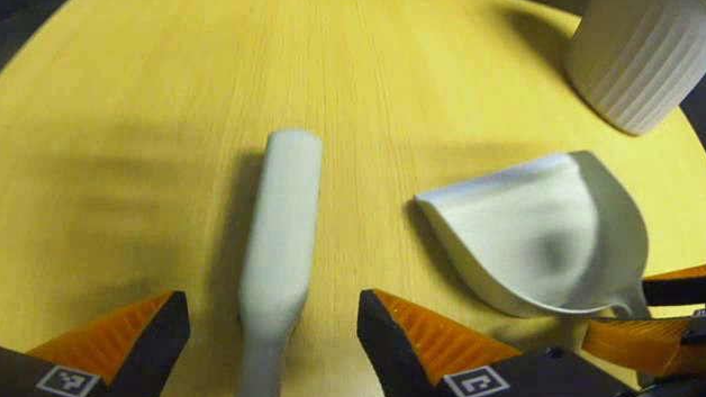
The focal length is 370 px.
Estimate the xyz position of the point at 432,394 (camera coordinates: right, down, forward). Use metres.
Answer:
(0.026, 0.062, 0.086)

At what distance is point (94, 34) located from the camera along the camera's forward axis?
286mm

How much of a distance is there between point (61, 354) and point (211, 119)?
0.787 ft

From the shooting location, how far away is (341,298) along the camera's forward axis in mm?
228

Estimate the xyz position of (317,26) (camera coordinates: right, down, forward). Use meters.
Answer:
(-0.032, -0.218, 0.361)

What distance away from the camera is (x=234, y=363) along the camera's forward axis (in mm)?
192

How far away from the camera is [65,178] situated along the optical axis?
210 millimetres

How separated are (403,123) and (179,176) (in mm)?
196

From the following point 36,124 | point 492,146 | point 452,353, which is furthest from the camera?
point 492,146

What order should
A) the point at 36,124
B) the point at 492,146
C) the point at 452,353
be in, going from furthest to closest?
1. the point at 492,146
2. the point at 36,124
3. the point at 452,353

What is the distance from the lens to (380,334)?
129 mm

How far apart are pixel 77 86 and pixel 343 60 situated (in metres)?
0.271

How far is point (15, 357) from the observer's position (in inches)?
2.19

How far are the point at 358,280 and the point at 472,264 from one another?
0.080 metres

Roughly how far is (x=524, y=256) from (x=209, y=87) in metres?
0.316

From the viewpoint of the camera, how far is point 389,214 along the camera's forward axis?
0.879 ft

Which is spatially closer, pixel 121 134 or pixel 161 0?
pixel 121 134

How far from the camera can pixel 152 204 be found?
0.226m

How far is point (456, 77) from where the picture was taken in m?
0.366

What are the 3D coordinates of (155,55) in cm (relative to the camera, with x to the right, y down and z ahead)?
(-19.2, -15.8, 28.9)

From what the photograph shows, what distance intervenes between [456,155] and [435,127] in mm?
36

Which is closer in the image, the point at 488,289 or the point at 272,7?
the point at 488,289
